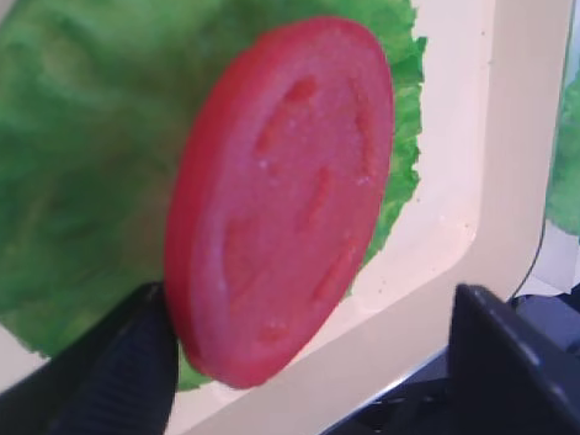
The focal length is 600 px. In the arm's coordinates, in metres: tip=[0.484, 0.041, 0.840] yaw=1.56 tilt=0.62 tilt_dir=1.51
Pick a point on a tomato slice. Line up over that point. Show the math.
Tomato slice: pixel (280, 186)
Spot straight below the gripper: (292, 288)
Offset right in the image ~ -0.003 m
Offset up in the image ~ 0.025 m
Image right, in the arm's axes = (cos(yaw), sin(yaw)) = (cos(1.56), sin(1.56)) = (0.011, 1.000)
Image up, in the arm's axes = (-sin(yaw), cos(yaw)) = (-1.000, 0.011)
Move = offset right * image right + offset up * image up = -0.003 * (0.011, 1.000) + 0.025 * (-1.000, 0.011) = (-0.025, -0.003) m
Target = tip + move = (0.484, 0.041) + (-0.025, -0.003) = (0.459, 0.038) m
Distance to move = sqrt((-0.025)**2 + (-0.003)**2) = 0.025 m
Lined up before the move (within 0.02 m)? 0.025 >= 0.02, so no
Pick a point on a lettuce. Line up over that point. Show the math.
Lettuce: pixel (94, 75)
Spot straight below the gripper: (292, 288)
Offset right in the image ~ -0.026 m
Offset up in the image ~ 0.044 m
Image right, in the arm's axes = (cos(yaw), sin(yaw)) = (cos(1.56), sin(1.56)) = (0.011, 1.000)
Image up, in the arm's axes = (-sin(yaw), cos(yaw)) = (-1.000, 0.011)
Move = offset right * image right + offset up * image up = -0.026 * (0.011, 1.000) + 0.044 * (-1.000, 0.011) = (-0.044, -0.026) m
Target = tip + move = (0.484, 0.041) + (-0.044, -0.026) = (0.440, 0.015) m
Distance to move = sqrt((-0.044)**2 + (-0.026)**2) = 0.051 m
Lined up before the move (within 0.02 m)? 0.051 >= 0.02, so no
